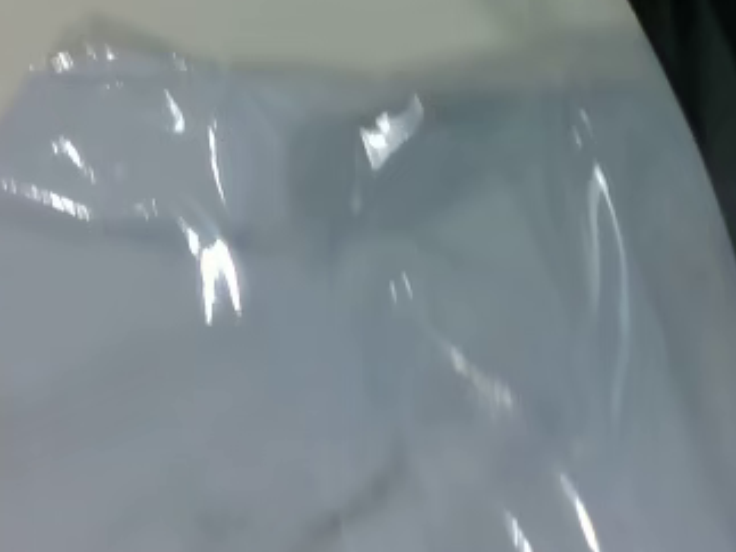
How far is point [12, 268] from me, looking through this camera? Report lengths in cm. 25.1 cm.
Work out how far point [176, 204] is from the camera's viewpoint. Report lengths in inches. Approximately 9.9 in.
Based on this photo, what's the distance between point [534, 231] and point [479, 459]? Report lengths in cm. 4.2 cm or so.
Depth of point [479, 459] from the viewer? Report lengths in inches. I'd estimate 8.8 in.
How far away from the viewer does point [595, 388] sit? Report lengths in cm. Estimated at 22.6 cm.
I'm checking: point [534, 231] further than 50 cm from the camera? no
